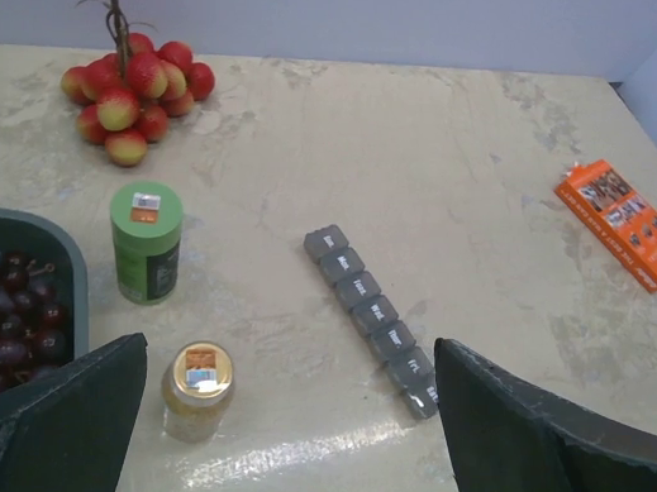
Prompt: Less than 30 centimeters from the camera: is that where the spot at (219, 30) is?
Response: No.

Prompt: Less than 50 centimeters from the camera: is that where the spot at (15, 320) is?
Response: Yes.

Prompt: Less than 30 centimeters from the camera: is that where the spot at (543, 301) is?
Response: No.

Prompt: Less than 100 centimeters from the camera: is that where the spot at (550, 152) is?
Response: Yes.

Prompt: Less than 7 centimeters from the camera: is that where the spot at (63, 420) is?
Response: No.

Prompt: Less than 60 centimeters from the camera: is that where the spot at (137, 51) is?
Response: Yes.

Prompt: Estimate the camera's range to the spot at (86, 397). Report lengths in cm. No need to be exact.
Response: 11

